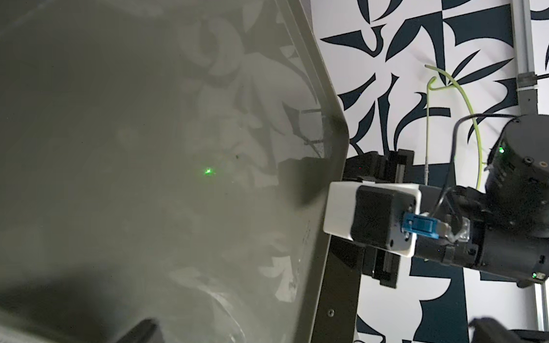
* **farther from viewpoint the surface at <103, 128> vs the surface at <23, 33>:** The surface at <103, 128>
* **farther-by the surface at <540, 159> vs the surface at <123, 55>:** 7 centimetres
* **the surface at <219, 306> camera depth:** 14 centimetres
